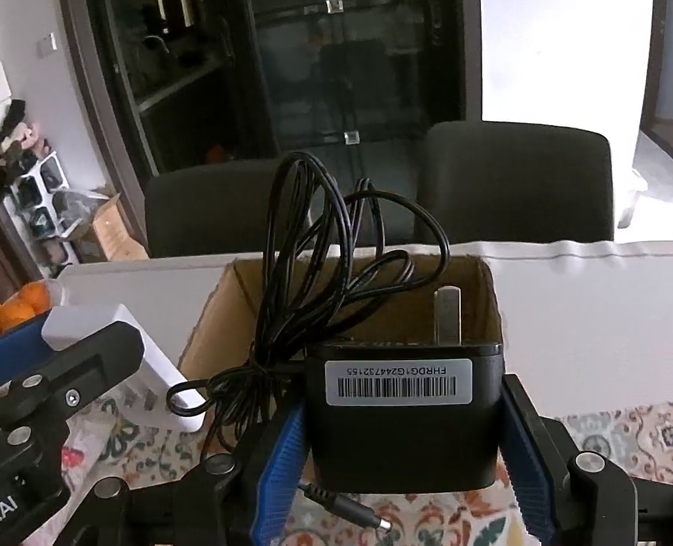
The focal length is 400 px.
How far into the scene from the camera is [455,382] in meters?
0.094

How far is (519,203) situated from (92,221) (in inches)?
66.16

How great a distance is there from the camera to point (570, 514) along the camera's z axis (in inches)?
2.21

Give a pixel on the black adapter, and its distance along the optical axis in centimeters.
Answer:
(401, 408), 9.6 centimeters

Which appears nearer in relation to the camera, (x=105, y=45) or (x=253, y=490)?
(x=253, y=490)

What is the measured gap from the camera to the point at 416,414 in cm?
9.6

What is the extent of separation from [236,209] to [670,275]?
71.4cm

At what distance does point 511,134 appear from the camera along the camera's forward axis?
25.86 inches

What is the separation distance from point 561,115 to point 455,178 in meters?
0.785

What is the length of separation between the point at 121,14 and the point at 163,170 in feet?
4.170

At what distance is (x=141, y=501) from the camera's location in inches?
2.80

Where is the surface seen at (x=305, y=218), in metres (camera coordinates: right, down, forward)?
(-0.010, -0.016, 0.121)

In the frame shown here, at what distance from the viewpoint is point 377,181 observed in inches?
62.16

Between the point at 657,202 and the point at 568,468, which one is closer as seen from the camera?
the point at 568,468

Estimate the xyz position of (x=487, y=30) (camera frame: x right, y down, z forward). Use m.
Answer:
(0.433, -0.761, 1.024)

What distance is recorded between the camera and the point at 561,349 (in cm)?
40.1

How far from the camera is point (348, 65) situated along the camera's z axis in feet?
4.257

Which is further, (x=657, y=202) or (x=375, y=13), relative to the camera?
(x=657, y=202)
